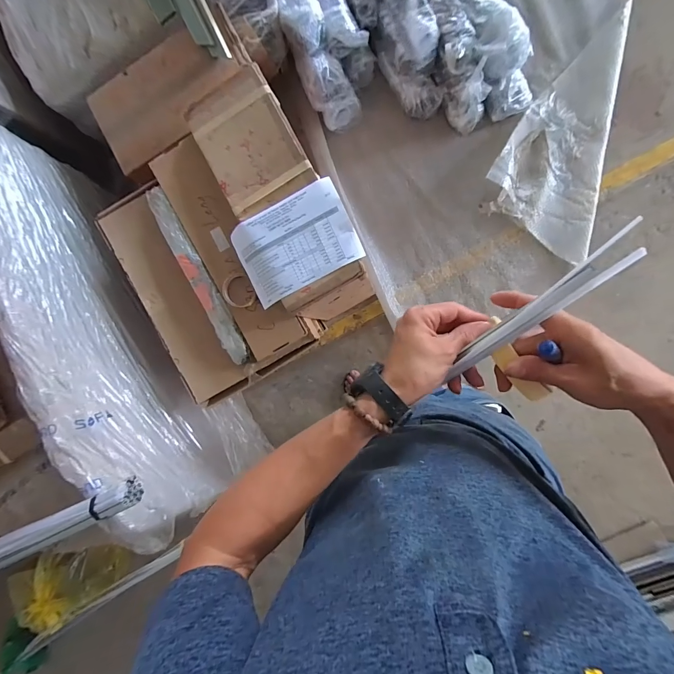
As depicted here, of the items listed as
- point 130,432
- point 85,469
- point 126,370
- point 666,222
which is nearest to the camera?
point 85,469

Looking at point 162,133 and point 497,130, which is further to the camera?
point 497,130

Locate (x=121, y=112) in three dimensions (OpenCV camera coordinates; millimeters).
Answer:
(-624, -651, 993)

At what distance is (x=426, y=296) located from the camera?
4.256 ft

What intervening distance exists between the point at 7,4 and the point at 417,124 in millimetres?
1393

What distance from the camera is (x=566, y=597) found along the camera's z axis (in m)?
0.210

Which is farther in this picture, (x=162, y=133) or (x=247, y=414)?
(x=247, y=414)

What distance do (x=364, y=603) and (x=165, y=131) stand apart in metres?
1.194

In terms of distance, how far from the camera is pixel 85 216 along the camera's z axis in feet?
3.725

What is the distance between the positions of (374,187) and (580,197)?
73.0 centimetres

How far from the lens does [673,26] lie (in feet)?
3.940

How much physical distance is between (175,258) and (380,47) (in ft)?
3.586

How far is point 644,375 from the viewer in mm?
287

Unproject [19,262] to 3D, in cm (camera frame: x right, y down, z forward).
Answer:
(-77.7, -18.2, 83.9)

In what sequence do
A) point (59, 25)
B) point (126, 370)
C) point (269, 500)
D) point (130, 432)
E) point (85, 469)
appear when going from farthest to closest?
point (59, 25) → point (126, 370) → point (130, 432) → point (85, 469) → point (269, 500)

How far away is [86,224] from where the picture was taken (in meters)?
1.121

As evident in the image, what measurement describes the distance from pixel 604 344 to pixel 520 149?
1.202 meters

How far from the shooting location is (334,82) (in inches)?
47.90

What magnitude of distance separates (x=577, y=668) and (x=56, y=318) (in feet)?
3.546

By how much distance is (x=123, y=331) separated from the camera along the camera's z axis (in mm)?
1001

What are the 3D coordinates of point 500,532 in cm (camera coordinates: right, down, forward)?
(12.8, 15.4, 27.0)

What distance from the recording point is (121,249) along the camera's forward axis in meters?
0.944

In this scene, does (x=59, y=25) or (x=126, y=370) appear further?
(x=59, y=25)
